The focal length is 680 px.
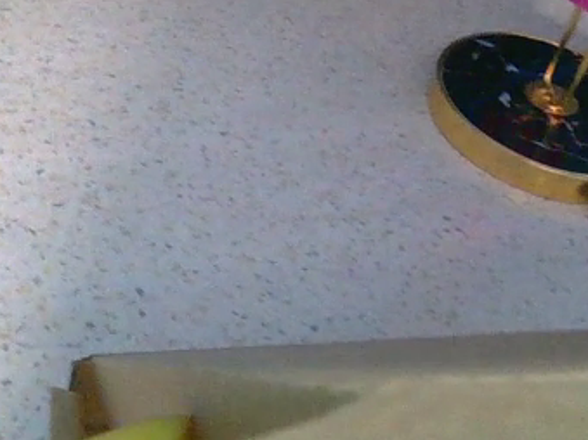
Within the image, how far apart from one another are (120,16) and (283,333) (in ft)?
0.867

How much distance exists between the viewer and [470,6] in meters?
0.549

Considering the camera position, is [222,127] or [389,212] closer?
[389,212]

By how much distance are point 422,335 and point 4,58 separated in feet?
0.948

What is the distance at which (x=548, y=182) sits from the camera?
1.280ft

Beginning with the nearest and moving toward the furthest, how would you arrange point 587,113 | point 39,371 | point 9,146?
point 39,371
point 9,146
point 587,113

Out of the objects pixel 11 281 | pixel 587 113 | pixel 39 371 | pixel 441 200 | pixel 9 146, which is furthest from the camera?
pixel 587 113

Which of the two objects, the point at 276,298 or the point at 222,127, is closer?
the point at 276,298

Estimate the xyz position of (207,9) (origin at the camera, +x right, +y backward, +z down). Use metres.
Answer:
(-0.061, -0.475, -0.149)

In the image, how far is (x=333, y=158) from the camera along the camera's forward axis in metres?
0.388

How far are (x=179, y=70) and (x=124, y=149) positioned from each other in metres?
0.083

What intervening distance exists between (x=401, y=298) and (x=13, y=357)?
0.571ft

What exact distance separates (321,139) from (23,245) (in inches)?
6.94

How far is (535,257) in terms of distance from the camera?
14.24 inches

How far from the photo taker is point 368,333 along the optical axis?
12.17 inches

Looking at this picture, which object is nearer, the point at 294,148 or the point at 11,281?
the point at 11,281

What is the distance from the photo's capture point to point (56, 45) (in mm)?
417

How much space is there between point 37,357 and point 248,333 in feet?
0.287

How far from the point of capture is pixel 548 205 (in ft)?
1.291

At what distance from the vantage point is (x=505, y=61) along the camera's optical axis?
18.06 inches

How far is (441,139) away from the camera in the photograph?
0.419 m

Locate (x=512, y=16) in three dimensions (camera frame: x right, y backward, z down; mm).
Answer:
(180, -550, -168)

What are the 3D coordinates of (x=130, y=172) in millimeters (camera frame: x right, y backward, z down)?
(-85, -354, -25)
